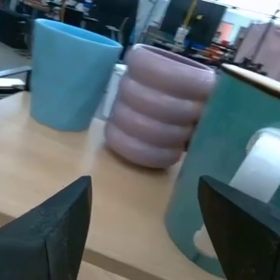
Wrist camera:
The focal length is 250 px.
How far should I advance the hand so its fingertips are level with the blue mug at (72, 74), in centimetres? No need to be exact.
15
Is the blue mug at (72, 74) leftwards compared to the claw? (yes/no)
Yes
